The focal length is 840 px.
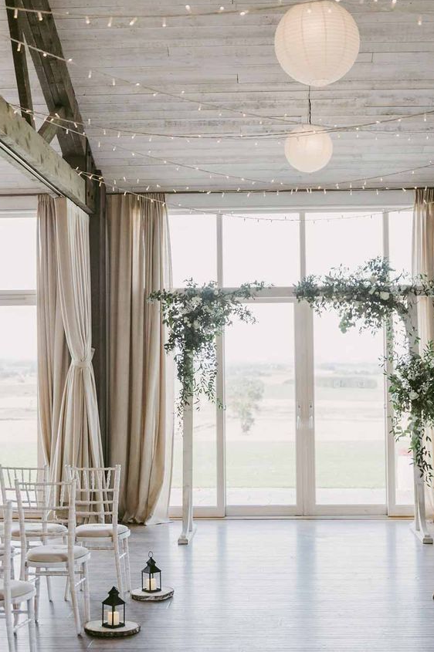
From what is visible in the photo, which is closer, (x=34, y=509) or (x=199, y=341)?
(x=34, y=509)

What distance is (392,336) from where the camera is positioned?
859cm

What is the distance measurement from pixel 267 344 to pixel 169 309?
1463 millimetres

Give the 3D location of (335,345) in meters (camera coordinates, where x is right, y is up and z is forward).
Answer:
(1.30, -0.21, 9.26)

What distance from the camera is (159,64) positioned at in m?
7.45

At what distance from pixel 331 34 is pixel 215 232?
5.28 meters

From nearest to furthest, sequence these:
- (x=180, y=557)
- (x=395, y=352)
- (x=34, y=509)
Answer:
1. (x=34, y=509)
2. (x=180, y=557)
3. (x=395, y=352)

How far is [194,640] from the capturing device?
504 centimetres

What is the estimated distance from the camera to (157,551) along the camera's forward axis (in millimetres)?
7549

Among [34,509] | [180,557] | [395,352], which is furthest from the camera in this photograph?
[395,352]

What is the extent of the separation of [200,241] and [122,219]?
0.90 m

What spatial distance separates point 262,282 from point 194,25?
7.87 ft

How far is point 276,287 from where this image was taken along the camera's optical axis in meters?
9.26

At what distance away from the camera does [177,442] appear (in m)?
9.35

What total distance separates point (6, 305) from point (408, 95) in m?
4.80

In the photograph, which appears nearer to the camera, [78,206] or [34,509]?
[34,509]

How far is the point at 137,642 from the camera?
5040mm

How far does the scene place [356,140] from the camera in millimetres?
8383

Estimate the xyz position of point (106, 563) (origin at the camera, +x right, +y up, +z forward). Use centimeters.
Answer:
(-92, -198, 705)

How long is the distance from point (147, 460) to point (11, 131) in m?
4.05

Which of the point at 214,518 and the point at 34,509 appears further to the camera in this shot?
the point at 214,518

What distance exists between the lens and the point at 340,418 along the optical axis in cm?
918

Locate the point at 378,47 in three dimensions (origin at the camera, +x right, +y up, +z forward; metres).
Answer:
(1.37, 2.38, 7.19)
